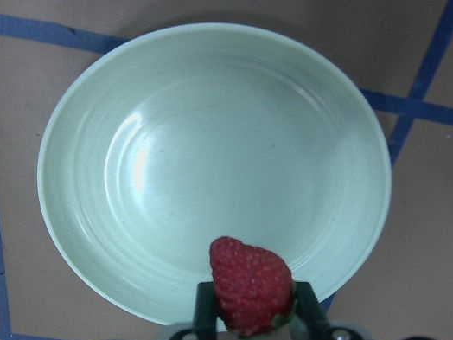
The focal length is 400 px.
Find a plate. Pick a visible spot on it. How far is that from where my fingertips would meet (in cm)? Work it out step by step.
Where the fingertips would meet: at (255, 304), depth ~ 15.9 cm
Plate: at (98, 112), depth ~ 21.1 cm
Ahead = object depth - fingertip depth = 21.1 - 15.9 = 5.2 cm
Right of the fingertips ~ -7.8 cm
Down from the fingertips ~ -8.7 cm
Total distance = sqrt(ahead**2 + right**2 + down**2) = sqrt(5.2**2 + (-7.8)**2 + (-8.7)**2) = 12.8 cm
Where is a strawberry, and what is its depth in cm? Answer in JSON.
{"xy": [250, 280], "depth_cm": 14.9}
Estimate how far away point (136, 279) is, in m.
0.268
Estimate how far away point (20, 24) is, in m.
0.200
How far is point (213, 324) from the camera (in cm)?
12.1
